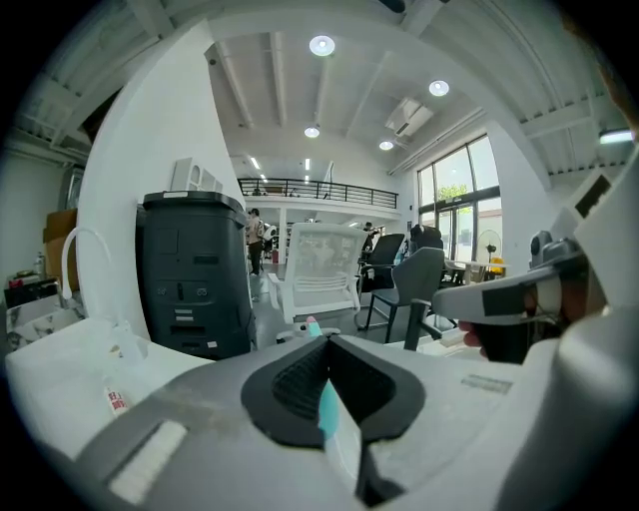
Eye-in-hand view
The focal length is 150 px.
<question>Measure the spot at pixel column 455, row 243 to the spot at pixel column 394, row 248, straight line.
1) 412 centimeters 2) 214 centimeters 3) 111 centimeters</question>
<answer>1) 412 centimeters</answer>
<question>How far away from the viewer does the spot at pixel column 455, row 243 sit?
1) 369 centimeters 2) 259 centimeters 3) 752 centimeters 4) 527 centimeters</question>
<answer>1) 369 centimeters</answer>
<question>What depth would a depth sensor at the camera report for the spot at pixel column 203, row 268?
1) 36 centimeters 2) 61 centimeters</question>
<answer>2) 61 centimeters</answer>
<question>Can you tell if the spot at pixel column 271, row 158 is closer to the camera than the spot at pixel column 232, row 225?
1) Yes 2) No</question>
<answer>2) No</answer>
